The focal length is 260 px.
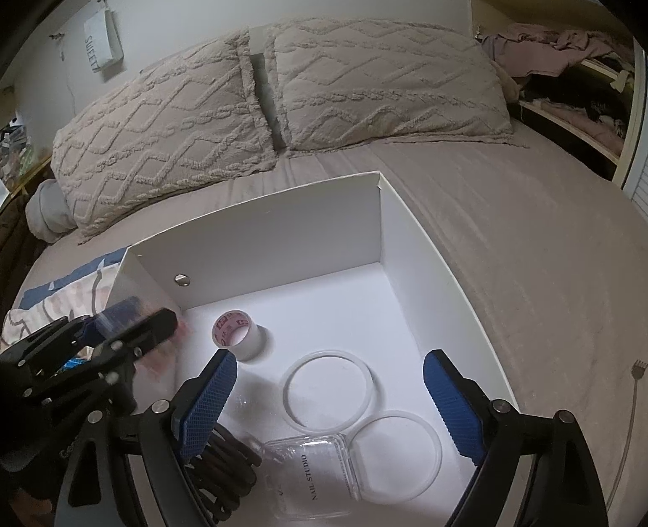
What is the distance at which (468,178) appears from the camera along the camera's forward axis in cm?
42.7

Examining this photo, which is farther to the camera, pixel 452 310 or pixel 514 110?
pixel 514 110

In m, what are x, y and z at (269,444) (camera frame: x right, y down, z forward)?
(-0.046, 0.147, 0.172)

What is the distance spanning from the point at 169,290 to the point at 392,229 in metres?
0.248

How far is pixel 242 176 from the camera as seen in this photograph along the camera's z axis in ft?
1.859

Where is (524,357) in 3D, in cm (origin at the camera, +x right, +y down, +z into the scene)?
(20.3, 9.2, 19.2)

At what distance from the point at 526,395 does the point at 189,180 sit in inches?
28.41

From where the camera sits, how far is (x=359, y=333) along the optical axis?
0.772ft

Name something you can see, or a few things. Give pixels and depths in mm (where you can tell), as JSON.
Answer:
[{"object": "white ring", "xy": [328, 355]}, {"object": "tape roll", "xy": [239, 336]}, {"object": "thin cable", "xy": [632, 418]}, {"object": "white open box", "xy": [261, 244], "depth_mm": 244}]

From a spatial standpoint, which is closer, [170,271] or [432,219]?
[170,271]

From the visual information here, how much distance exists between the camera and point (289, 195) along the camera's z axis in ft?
0.703

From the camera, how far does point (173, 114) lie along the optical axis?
462 mm

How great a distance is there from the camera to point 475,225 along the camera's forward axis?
33.3 cm

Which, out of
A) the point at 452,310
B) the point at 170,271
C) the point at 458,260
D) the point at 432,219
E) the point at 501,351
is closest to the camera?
the point at 452,310

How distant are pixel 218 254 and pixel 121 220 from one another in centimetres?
57.1

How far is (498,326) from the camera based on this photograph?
0.223 m

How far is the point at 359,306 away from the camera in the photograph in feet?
0.837

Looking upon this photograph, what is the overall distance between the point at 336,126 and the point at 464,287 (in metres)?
0.454
